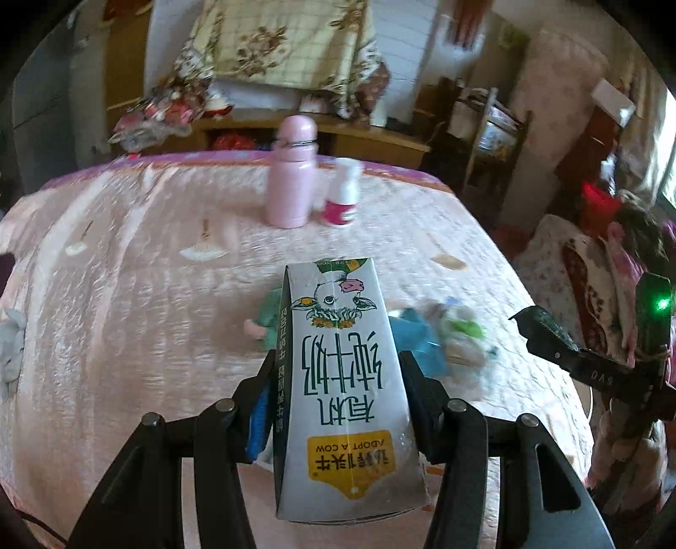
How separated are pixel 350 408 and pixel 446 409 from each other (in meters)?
0.032

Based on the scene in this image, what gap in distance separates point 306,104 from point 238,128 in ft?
1.463

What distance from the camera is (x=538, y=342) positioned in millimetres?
182

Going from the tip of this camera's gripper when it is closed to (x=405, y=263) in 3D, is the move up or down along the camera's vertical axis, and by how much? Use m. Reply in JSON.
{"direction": "up", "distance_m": 0.073}

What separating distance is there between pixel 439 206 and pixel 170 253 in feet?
1.842

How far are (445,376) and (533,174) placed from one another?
5.641 ft

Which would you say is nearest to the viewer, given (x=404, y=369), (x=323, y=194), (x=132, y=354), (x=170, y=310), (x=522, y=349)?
(x=404, y=369)

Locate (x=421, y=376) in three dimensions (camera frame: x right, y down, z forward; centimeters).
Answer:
(3.2, 3.3, 9.3)

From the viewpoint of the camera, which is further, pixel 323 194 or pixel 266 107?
pixel 266 107

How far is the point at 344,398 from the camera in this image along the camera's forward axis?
0.083 meters

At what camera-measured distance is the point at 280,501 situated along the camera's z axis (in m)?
0.059

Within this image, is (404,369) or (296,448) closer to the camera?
(296,448)

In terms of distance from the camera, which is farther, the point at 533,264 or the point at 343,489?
the point at 533,264

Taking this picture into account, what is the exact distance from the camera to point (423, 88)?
4.074 feet

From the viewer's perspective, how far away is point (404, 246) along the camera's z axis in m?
0.413

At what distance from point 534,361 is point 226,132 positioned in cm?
153.6

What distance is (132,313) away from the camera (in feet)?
0.765

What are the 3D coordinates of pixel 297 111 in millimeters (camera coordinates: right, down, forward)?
(-242, -1075, 1285)

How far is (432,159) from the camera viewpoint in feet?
4.926

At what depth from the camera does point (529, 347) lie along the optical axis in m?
0.191

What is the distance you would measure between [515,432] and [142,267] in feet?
1.310

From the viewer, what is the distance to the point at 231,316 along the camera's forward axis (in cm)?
26.5

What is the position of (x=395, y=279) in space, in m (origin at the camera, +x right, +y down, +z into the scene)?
(0.079, -0.013, 0.352)

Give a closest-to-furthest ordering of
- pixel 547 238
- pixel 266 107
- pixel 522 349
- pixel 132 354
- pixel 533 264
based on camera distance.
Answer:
pixel 132 354 → pixel 522 349 → pixel 547 238 → pixel 533 264 → pixel 266 107

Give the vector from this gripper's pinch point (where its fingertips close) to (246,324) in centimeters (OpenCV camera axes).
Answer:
(-8.5, -0.2, 10.2)

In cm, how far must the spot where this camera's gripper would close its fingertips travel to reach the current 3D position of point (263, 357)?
13.6

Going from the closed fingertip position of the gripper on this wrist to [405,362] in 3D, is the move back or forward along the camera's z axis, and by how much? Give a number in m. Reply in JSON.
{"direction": "back", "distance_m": 0.032}
